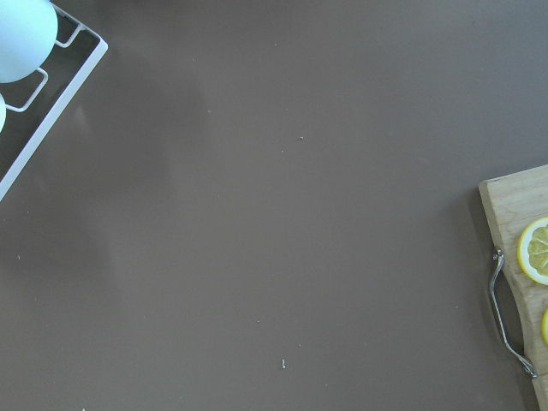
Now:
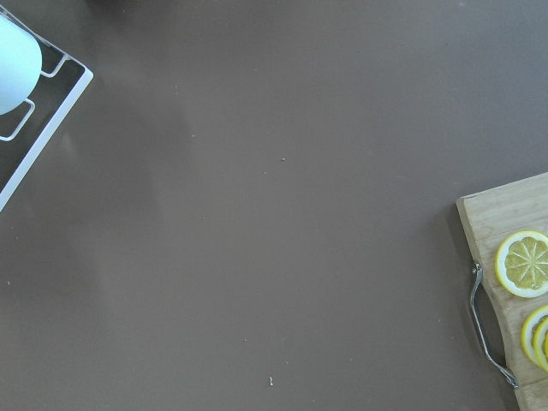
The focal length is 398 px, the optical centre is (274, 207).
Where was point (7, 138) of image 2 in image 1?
[19, 109]
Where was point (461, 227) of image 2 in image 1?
[483, 212]
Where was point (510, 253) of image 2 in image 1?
[534, 239]
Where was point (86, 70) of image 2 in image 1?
[101, 41]
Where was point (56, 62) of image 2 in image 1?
[70, 31]
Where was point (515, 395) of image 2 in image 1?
[532, 384]
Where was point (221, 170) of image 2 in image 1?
[237, 148]
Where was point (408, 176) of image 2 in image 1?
[429, 158]
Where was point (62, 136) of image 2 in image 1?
[76, 109]
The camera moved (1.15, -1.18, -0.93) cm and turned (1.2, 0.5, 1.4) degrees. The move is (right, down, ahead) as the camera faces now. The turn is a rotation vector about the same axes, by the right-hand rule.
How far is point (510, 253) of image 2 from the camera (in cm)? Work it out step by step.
Match in image 1: (534, 239)
Lens distortion: small
With the camera's turn undone = (534, 239) rotated by (-1.2, -0.5, -1.4) degrees = (530, 241)
Shift in x = 530 − 510 = 20 px
Pixels from centre = 530 − 274 = 256 px
Depth = (focal length × move right − pixels from centre × move ahead) / shift = (398 × 1.15 − 256 × (-0.93)) / 20 = (457.7 − (-238.08)) / 20 = 695.78 / 20 = 34.8 cm
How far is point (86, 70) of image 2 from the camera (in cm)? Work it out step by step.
Match in image 1: (101, 41)
Lens distortion: small
With the camera's turn undone = (101, 41) rotated by (-1.2, -0.5, -1.4) degrees = (94, 54)
Shift in y = 54 − 70 = -16 px
Pixels from centre = 54 − 207 = -153 px
Depth = (focal length × move down − pixels from centre × move ahead) / shift = (398 × (-1.18) − (-153) × (-0.93)) / (-16) = (-469.64 − 142.29) / (-16) = -611.93 / (-16) = 38.2 cm
